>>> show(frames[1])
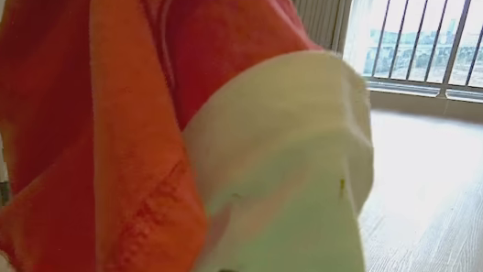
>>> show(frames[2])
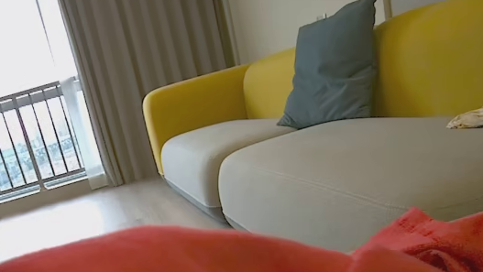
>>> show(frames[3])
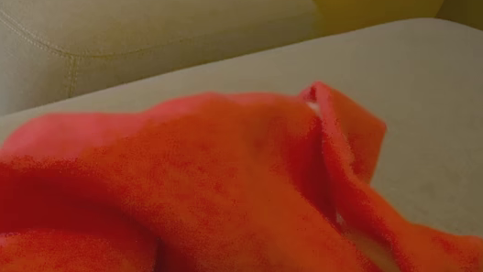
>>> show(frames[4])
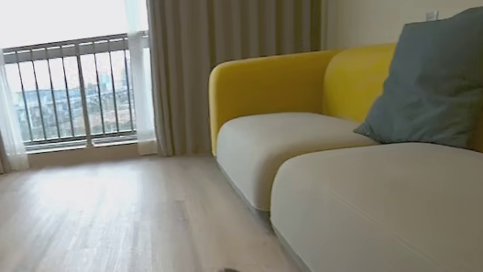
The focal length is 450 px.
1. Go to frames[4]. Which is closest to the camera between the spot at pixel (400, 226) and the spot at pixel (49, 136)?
The spot at pixel (400, 226).
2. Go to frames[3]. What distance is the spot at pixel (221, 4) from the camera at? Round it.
Roughly 0.7 meters.
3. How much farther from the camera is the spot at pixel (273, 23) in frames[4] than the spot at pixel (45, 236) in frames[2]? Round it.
1.1 meters.
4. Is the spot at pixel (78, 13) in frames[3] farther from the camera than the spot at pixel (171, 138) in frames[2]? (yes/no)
No.
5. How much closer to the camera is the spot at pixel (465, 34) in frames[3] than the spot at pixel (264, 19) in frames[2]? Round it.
2.4 meters.
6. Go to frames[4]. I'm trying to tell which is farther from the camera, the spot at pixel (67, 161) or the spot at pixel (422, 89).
The spot at pixel (67, 161).
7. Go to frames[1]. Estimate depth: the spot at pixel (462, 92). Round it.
Roughly 3.4 meters.
